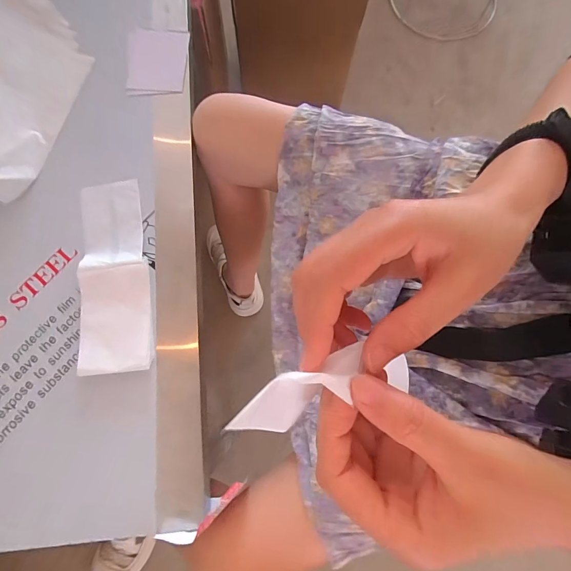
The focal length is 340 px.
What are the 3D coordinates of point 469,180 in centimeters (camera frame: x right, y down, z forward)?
(17.5, -10.0, 32.7)

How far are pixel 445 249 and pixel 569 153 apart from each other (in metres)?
0.130

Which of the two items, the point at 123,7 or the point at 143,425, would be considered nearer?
the point at 143,425

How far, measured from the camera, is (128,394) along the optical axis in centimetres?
40.1

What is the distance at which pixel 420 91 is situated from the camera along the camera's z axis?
1.198 metres

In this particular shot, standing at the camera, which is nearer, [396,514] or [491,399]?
[396,514]

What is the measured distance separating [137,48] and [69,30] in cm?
10.3

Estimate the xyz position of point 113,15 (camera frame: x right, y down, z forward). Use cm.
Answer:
(-26.3, -41.3, 52.5)

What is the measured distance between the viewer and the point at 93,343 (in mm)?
401

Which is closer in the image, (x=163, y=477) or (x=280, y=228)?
(x=163, y=477)

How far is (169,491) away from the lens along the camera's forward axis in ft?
1.219

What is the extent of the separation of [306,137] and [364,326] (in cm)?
28.3

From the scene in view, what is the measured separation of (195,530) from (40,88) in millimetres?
590

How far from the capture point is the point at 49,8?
50.5 centimetres

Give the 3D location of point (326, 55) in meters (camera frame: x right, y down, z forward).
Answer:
(0.118, -0.664, 0.994)

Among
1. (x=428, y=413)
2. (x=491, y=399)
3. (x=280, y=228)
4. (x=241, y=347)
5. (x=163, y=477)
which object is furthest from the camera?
(x=241, y=347)

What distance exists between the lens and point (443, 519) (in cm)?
14.4

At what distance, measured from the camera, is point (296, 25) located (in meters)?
0.876

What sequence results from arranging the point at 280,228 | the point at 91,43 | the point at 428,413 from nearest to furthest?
1. the point at 428,413
2. the point at 280,228
3. the point at 91,43

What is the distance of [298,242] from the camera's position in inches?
17.29

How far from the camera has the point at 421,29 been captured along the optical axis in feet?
4.016

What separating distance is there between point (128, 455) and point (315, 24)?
1009 mm

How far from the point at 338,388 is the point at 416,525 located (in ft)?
0.211
